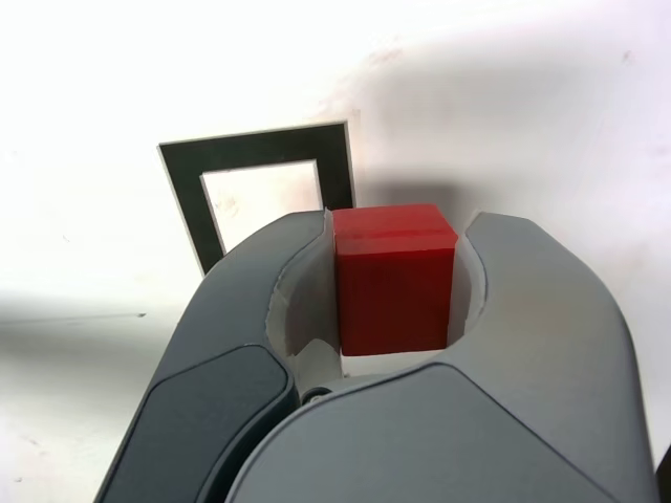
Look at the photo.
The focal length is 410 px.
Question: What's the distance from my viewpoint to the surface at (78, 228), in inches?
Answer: 9.4

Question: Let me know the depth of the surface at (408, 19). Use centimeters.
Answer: 17.5

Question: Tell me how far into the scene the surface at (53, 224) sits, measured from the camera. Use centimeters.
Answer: 23.9

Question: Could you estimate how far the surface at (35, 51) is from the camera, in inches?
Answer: 7.4

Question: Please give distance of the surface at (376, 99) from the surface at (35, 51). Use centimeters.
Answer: 16.1

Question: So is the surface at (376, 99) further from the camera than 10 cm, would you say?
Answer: yep

